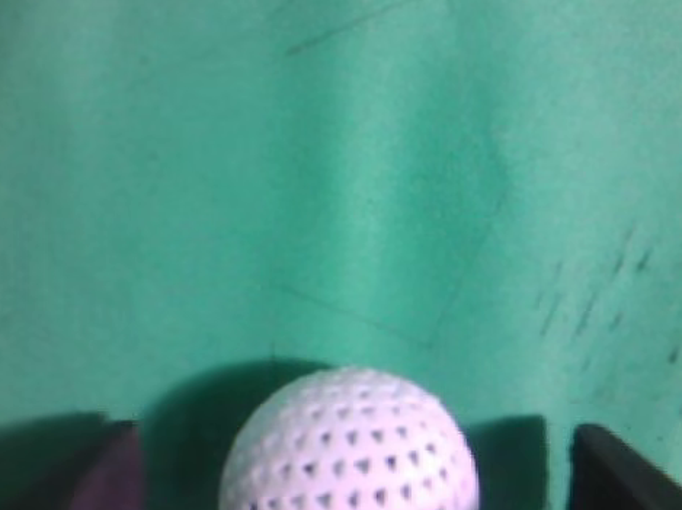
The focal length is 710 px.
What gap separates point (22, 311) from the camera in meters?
0.139

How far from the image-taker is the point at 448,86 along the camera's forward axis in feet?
0.430

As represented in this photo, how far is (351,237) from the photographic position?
0.135 meters

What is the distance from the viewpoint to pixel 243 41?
13.1cm

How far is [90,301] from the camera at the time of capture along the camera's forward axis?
0.453 feet

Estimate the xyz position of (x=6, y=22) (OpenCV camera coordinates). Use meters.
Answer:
(-0.060, -0.042, 0.131)

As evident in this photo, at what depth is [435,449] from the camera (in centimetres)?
10.7

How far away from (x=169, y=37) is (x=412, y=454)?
8.4cm

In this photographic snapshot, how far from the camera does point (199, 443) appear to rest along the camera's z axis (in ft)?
0.466

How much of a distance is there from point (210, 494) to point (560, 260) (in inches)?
3.25

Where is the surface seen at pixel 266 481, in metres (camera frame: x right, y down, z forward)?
(-0.011, 0.034, 0.107)

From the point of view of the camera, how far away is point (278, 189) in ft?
0.440

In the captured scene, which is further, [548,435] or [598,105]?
[598,105]

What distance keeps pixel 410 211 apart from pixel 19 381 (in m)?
0.083

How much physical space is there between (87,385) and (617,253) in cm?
10.5

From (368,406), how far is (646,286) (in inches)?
2.50

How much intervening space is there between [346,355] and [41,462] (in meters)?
0.065

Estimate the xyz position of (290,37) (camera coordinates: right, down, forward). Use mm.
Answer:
(-9, -40, 131)

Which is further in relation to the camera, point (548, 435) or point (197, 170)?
point (197, 170)

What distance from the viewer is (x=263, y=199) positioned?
13.5 centimetres

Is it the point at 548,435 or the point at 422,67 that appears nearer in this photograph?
the point at 548,435
